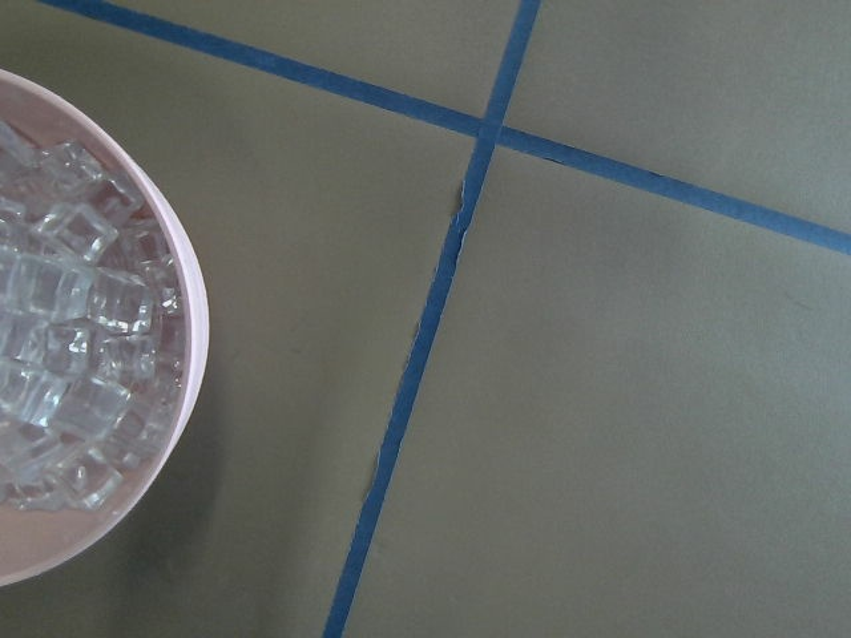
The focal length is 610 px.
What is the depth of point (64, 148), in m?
0.271
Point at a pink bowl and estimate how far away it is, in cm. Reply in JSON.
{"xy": [36, 538], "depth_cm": 24.8}
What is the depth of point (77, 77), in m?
0.315
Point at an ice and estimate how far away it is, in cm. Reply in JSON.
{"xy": [122, 298], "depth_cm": 27.0}
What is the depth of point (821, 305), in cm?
32.4
